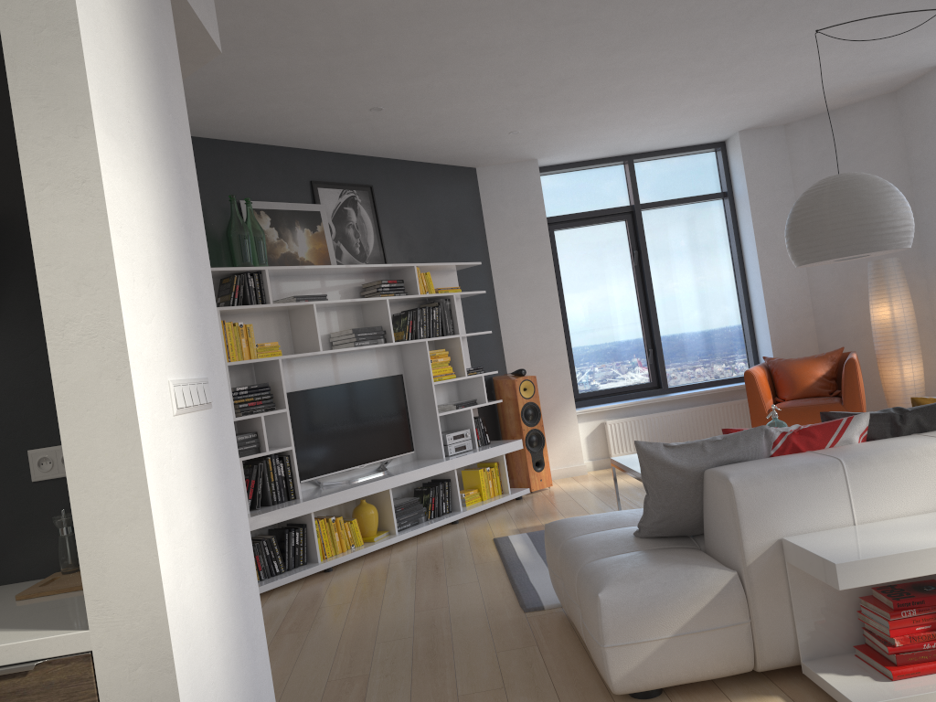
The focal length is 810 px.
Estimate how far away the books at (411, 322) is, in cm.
647.4
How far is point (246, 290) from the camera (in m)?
5.367
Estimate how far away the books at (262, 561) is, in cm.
510.6
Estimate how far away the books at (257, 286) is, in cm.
541.7
